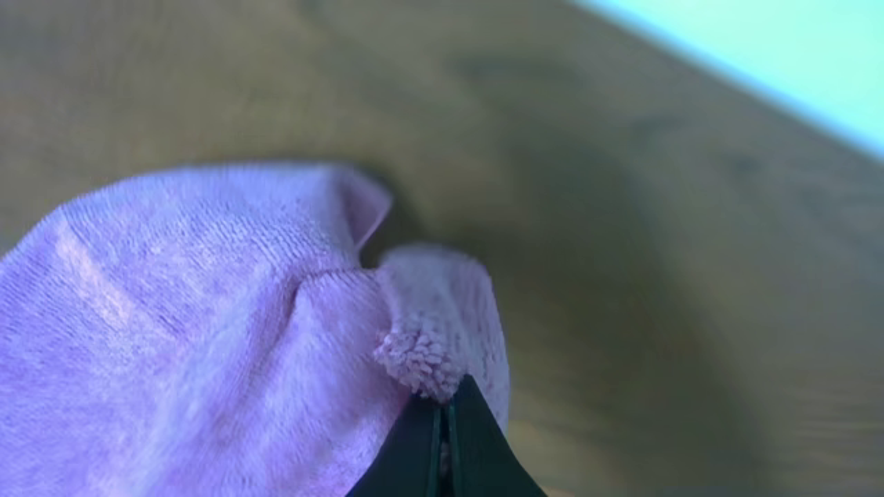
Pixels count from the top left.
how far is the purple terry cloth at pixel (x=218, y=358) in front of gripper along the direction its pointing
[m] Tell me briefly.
Looks like 0.081 m.
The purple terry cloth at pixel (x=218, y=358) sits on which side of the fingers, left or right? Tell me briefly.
Should be left.
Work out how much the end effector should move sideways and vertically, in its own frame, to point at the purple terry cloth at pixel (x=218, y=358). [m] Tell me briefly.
You'd move 0.094 m to the left and 0.052 m down.
